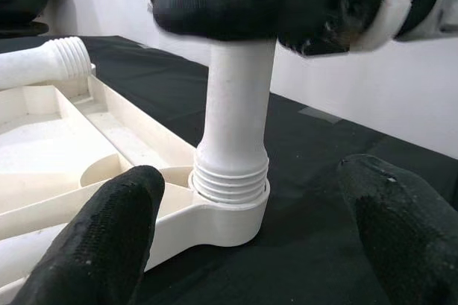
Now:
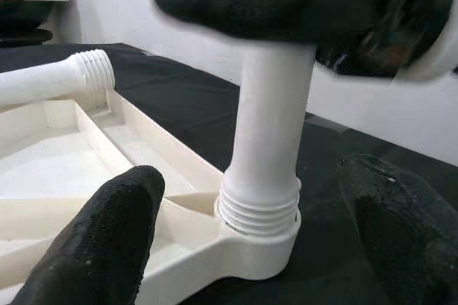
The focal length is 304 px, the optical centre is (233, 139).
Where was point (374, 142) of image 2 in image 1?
[366, 132]
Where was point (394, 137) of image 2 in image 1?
[387, 127]
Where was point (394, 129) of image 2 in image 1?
[388, 119]
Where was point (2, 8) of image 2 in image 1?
out of view
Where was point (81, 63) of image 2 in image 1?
[64, 46]
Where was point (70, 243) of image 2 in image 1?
on the gripper
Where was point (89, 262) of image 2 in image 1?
on the gripper
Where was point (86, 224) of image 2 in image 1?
on the gripper
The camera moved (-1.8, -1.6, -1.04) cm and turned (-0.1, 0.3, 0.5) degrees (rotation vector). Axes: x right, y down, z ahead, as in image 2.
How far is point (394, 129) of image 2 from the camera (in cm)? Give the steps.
Match in image 1: (388, 119)
Lens distortion: small
With the camera's turn undone = (388, 119) rotated by (0.1, -0.3, -0.5) degrees = (386, 117)
Disparity in y = 117 - 129 = -12 px
Pixels from centre = 117 - 139 = -22 px
Depth = (focal length * move down - pixels from centre * move ahead) / disparity = (304 * (-1.6) - (-22) * (-1.04)) / (-12) = (-486.4 - 22.88) / (-12) = -509.28 / (-12) = 42.4 cm
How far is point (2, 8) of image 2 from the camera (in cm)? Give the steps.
Match in image 1: out of view, so can't triangulate
Depth by eye ≈ 89.0 cm
